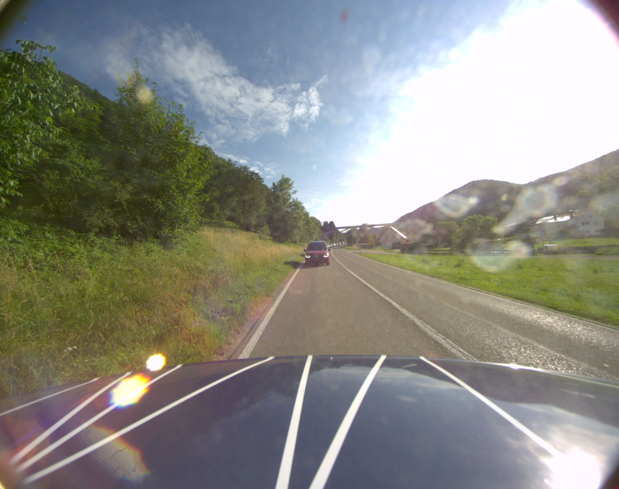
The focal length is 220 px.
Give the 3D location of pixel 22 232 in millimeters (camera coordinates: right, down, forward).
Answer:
(-7876, -394, 5935)

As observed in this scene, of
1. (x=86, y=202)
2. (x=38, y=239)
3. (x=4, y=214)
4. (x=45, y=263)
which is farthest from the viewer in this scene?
(x=86, y=202)

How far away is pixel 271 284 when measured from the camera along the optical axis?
8.59 metres

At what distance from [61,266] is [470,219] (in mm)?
67812

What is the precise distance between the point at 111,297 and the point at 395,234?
82.9 m

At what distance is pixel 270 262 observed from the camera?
15.4 meters

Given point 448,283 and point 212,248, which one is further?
point 212,248

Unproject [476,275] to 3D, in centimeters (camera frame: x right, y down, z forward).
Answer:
(860, 146, 1125)

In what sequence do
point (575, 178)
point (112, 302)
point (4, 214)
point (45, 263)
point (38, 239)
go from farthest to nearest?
point (575, 178) > point (4, 214) > point (38, 239) > point (45, 263) > point (112, 302)

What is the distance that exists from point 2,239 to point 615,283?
67.5ft

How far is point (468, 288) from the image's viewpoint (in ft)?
24.9

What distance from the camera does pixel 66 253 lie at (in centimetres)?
604

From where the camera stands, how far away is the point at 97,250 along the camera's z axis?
7.22m

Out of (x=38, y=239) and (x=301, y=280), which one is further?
(x=301, y=280)

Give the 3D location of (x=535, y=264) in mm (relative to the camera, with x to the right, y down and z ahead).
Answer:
(18057, 1376, 17434)

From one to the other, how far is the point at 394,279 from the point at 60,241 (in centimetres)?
1144

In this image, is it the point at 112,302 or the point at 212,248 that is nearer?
the point at 112,302

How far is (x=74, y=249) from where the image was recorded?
6.45 meters

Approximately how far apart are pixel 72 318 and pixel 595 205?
53.1 ft

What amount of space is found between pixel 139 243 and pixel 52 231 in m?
2.35

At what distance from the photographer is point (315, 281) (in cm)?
981

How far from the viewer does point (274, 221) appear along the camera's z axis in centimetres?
3827

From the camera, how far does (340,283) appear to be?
898cm
